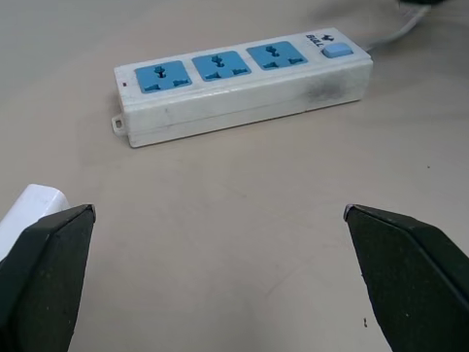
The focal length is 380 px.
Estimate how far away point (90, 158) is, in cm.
25.5
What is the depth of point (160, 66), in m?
0.261
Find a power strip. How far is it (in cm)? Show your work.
Location: (189, 94)
Endpoints: (122, 108), (369, 56)
Apparent span = √((369 − 122)² + (108 − 56)²) = 252 px
Actual span ≈ 17.2 cm
Depth = focal length × actual span / apparent span = 380 × 17.2 / 252 = 25.9 cm
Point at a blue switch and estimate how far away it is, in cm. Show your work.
Location: (334, 51)
Endpoints: (322, 53), (349, 47)
Apparent span = √((349 − 322)² + (53 − 47)²) = 28 px
Actual span ≈ 1.9 cm
Depth = focal length × actual span / apparent span = 380 × 1.9 / 28 = 25.8 cm
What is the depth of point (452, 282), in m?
0.064
